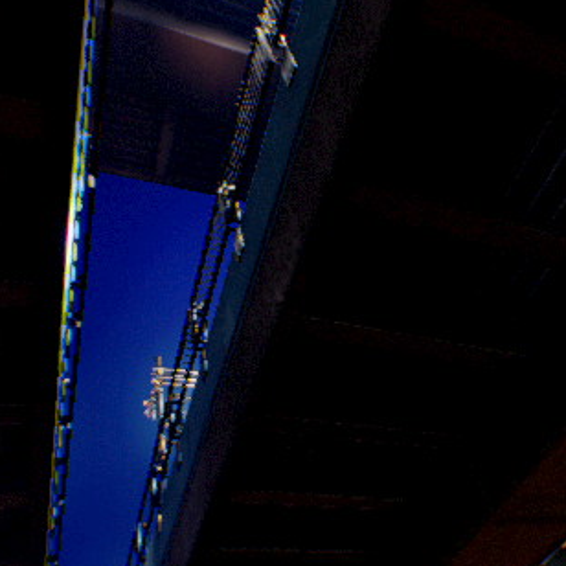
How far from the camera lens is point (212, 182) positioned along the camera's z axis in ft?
76.0

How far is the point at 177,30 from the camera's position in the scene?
18.3m

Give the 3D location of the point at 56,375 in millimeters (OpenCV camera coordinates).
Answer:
(-2425, 1072, 6753)

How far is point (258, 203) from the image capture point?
8075 millimetres

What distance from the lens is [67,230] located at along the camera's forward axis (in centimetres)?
571

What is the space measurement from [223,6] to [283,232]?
579 inches

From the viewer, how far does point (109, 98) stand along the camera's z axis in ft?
67.9

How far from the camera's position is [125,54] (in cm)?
1831

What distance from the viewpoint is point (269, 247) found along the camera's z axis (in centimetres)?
746

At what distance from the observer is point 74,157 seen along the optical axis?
17.4 ft

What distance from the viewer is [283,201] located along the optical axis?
710 centimetres

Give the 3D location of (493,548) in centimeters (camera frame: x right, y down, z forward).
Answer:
(330, 418, 841)

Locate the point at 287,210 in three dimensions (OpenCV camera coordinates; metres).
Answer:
(0.10, -0.77, 6.92)
